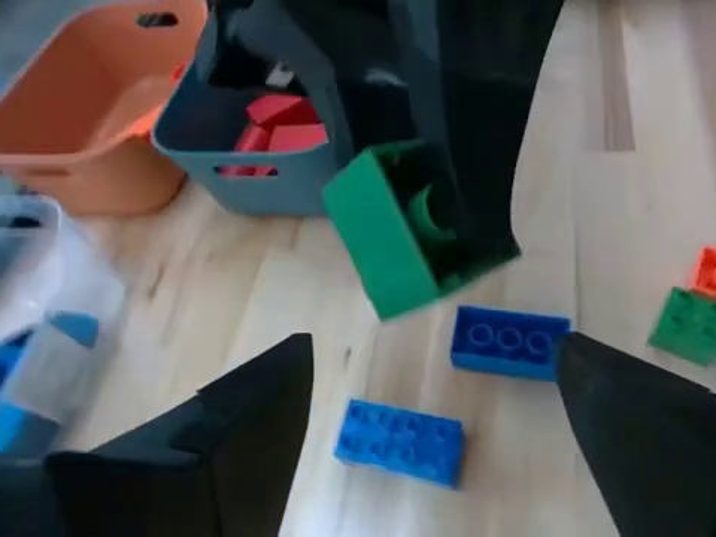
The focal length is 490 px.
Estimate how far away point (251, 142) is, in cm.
39.2
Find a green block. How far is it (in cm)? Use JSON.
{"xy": [691, 334], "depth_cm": 26.0}
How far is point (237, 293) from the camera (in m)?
0.348
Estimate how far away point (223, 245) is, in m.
0.374
